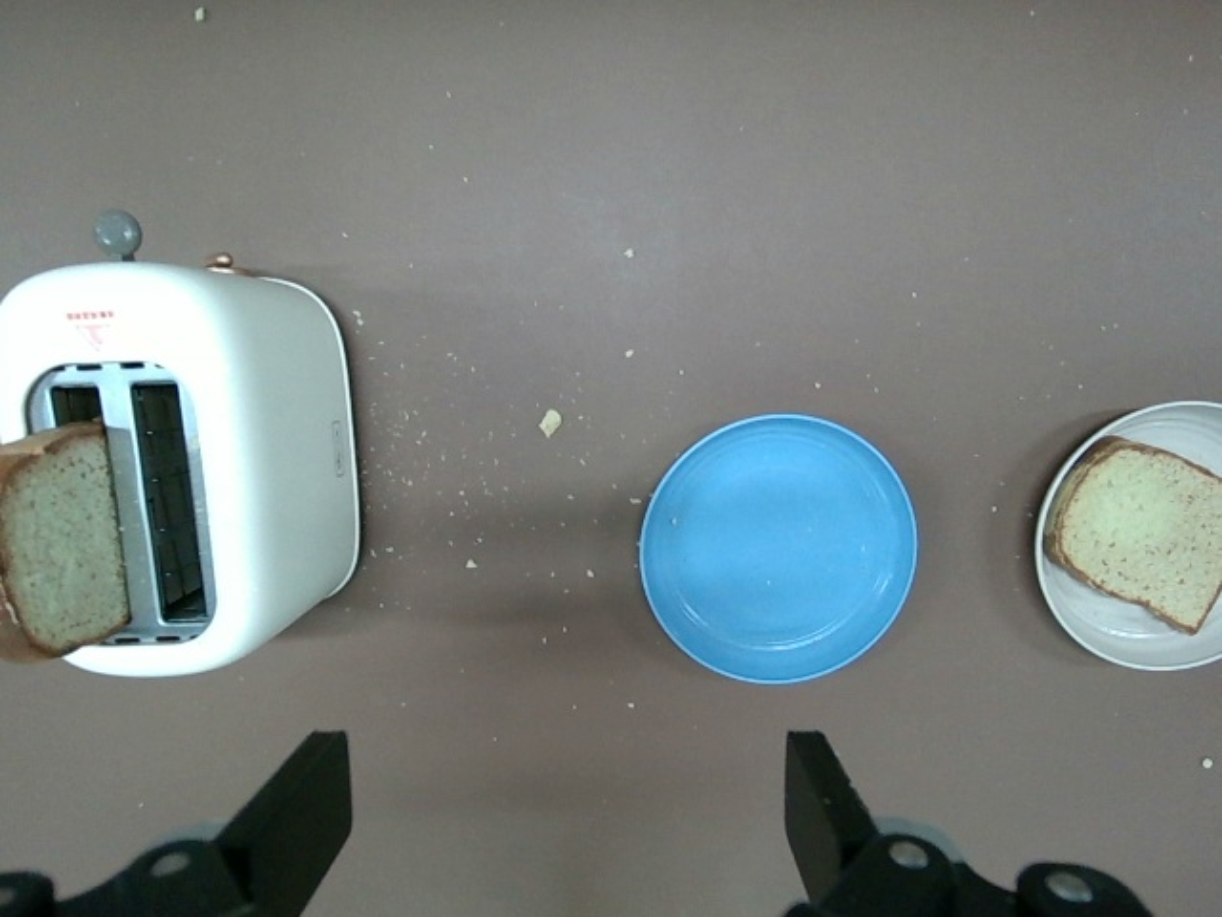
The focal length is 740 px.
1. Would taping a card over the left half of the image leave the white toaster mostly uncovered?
no
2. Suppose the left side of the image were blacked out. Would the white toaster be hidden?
yes
